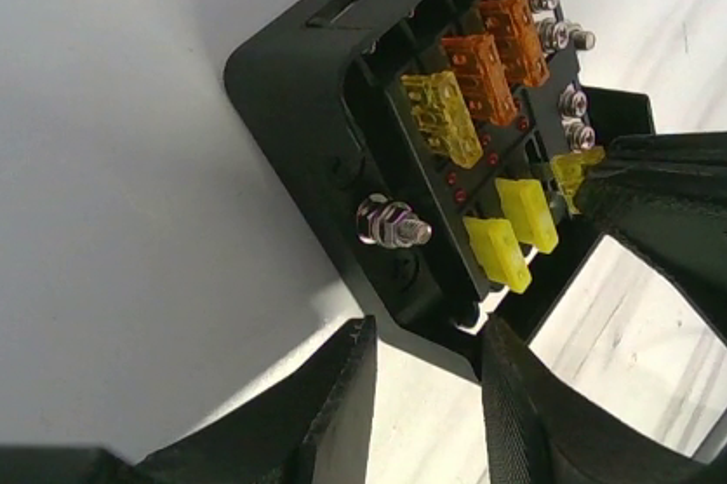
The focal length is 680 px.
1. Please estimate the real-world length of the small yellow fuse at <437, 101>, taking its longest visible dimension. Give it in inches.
0.7 inches
